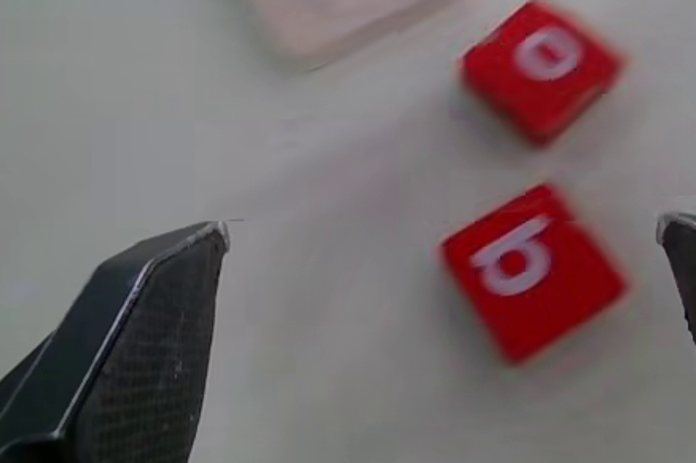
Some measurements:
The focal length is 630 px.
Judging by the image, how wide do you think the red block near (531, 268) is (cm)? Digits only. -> 2.9
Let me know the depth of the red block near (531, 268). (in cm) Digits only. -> 13.4
